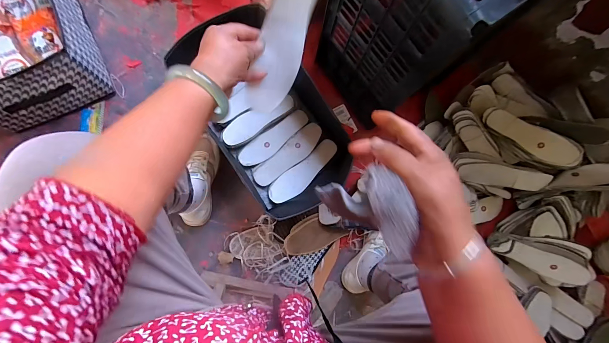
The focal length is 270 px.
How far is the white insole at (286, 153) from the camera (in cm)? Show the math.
Endpoints: (256, 183), (321, 128)
Actual size ≈ 23.8 cm
Size in the image = √((321 - 256)² + (183 - 128)²) = 85 px
Depth = focal length · actual size / size in the image = 270 · 23.8 / 85 = 75.6 cm
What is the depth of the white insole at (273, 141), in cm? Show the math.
Endpoints: (241, 164), (306, 115)
Actual size ≈ 23.4 cm
Size in the image = √((306 - 241)² + (164 - 115)²) = 81 px
Depth = focal length · actual size / size in the image = 270 · 23.4 / 81 = 78.0 cm
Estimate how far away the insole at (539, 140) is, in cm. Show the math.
Endpoints: (482, 117), (581, 162)
Actual size ≈ 29.8 cm
Size in the image = √((581 - 482)² + (162 - 117)²) = 109 px
Depth = focal length · actual size / size in the image = 270 · 29.8 / 109 = 73.8 cm
